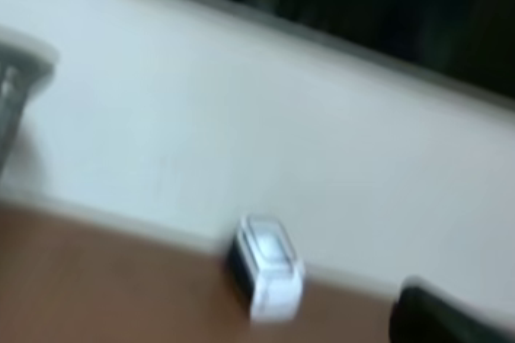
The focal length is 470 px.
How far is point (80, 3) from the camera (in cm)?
65.6
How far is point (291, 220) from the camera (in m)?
0.802
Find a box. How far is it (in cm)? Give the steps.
Location: (265, 265)
Edges: (243, 219), (290, 319)
Size in the image = sqrt((290 - 243)**2 + (319 - 219)**2) = 110 px
Actual size ~ 16.3 cm
Distance from the camera = focal length * actual size / size in the image = 470 * 16.3 / 110 = 69.6 cm
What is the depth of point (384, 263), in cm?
84.6
